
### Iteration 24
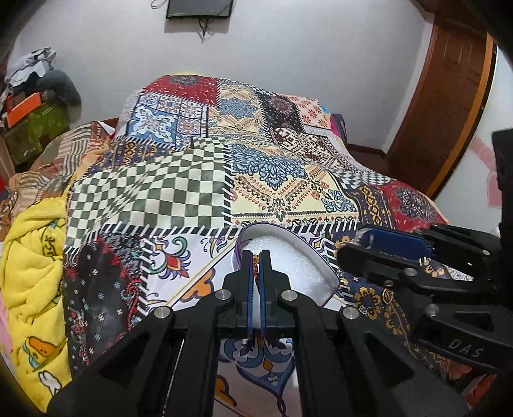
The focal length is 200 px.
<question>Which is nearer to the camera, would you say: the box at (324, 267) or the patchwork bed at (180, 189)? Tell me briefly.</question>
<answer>The box, it seems.</answer>
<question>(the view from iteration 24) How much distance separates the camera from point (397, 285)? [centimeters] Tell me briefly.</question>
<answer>About 7.4 cm.</answer>
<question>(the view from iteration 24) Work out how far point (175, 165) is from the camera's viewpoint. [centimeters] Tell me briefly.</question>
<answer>About 23.0 cm.</answer>

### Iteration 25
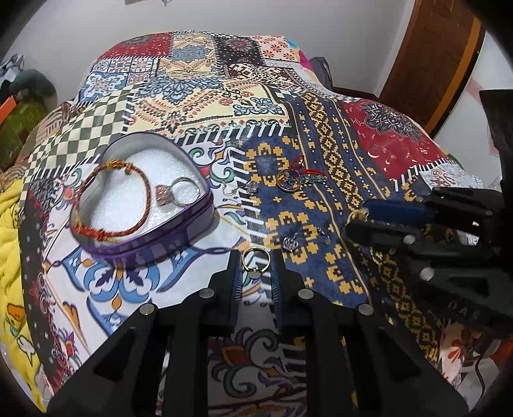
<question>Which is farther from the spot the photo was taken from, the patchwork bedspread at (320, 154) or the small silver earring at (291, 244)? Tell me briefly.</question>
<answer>The patchwork bedspread sits farther back.</answer>
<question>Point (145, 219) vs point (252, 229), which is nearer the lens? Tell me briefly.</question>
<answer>It's point (145, 219).</answer>
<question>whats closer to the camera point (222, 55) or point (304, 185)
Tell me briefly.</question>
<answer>Point (304, 185) is nearer.</answer>

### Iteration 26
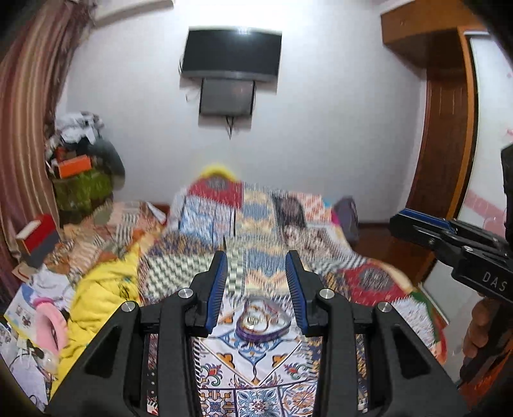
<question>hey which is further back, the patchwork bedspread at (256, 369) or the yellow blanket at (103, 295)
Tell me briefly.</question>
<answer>Looks like the yellow blanket.</answer>

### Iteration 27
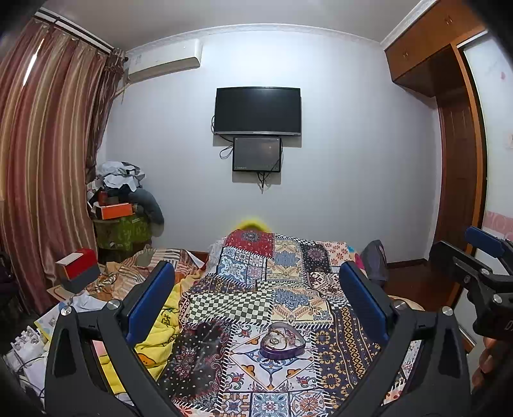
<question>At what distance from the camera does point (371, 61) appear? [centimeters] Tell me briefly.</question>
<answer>Close to 139.2 cm.</answer>
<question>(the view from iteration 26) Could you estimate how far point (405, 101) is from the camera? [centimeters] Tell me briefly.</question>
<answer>Looks like 142.5 cm.</answer>
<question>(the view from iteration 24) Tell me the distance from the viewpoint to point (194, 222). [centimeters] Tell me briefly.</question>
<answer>I'd say 20.0 cm.</answer>
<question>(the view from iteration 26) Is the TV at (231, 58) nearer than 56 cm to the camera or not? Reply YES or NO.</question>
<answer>NO</answer>
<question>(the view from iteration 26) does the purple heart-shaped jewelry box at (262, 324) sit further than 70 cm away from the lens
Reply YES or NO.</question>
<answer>NO</answer>
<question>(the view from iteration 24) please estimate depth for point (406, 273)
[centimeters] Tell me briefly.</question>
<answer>7.3 cm, roughly.</answer>
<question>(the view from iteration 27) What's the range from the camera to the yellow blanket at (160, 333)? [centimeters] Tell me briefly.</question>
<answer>Roughly 43.6 cm from the viewpoint.</answer>
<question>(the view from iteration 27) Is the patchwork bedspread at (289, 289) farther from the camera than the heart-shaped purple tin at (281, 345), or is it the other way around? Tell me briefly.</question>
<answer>The patchwork bedspread, I'd say.</answer>
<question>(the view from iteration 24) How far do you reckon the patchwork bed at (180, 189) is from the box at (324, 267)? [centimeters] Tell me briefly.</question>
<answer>It's about 16.9 cm.</answer>
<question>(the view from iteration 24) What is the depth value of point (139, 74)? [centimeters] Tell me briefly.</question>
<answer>The depth is 92.7 cm.</answer>
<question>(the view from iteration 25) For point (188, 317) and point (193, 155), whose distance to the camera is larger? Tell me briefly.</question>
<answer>It's point (193, 155).</answer>
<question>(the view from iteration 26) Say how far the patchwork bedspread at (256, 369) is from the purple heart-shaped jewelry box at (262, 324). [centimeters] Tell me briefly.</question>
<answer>About 9.4 cm apart.</answer>
